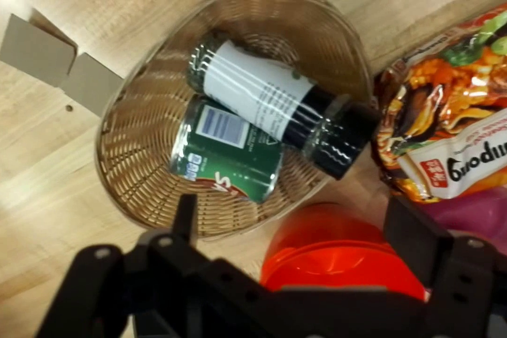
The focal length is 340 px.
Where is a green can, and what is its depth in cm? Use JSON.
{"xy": [229, 152], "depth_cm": 23.5}
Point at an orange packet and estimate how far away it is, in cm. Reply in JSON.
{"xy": [458, 107], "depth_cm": 23.5}
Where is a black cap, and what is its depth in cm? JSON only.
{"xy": [344, 136], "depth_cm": 20.0}
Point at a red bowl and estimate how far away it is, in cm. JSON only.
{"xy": [336, 262], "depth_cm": 37.3}
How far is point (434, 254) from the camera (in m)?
0.125
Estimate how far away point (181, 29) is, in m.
0.217
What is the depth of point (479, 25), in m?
0.228
